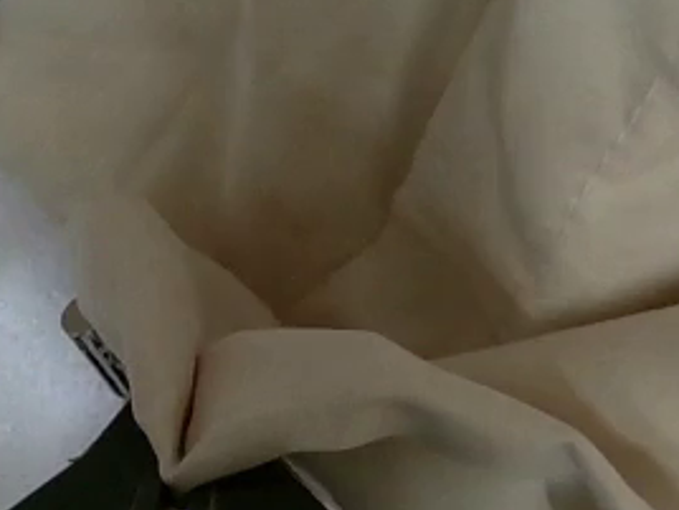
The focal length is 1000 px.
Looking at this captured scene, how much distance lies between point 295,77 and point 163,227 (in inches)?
1.19

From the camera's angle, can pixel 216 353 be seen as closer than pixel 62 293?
Yes

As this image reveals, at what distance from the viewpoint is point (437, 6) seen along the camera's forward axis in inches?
5.64

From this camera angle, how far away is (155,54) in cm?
15.4

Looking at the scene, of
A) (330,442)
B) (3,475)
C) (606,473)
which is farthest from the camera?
(3,475)

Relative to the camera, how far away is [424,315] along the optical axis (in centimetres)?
15.5

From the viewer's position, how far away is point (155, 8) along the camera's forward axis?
5.96 inches

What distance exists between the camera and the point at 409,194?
6.01 inches

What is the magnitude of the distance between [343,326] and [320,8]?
49mm

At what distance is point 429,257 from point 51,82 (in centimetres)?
6.5

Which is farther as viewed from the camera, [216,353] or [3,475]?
[3,475]

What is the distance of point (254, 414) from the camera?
4.44 inches

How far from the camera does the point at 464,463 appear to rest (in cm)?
13.3

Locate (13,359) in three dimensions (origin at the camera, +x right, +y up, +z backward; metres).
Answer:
(-0.070, -0.022, -0.206)

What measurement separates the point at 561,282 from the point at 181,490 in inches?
2.65

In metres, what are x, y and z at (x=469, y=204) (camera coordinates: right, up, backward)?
(0.018, 0.007, -0.145)

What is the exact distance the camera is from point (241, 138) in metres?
0.156

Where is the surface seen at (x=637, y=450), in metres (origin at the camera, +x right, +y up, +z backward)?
(0.041, -0.027, -0.143)

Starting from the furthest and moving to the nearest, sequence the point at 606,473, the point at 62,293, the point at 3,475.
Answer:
the point at 3,475
the point at 62,293
the point at 606,473

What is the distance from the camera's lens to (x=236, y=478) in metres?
0.100

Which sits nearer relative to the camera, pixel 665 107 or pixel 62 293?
pixel 665 107

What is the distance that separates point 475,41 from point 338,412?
5.7cm

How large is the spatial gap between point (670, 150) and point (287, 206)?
0.187 feet
